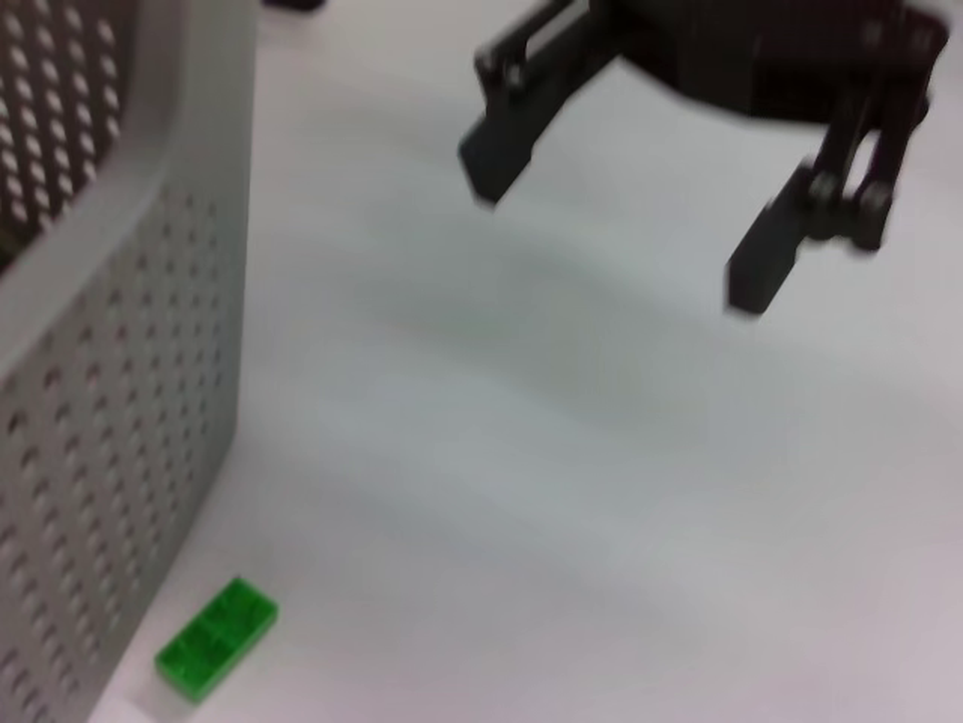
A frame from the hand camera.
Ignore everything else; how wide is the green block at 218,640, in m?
0.018 metres
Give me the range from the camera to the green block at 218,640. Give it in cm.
25.0 centimetres
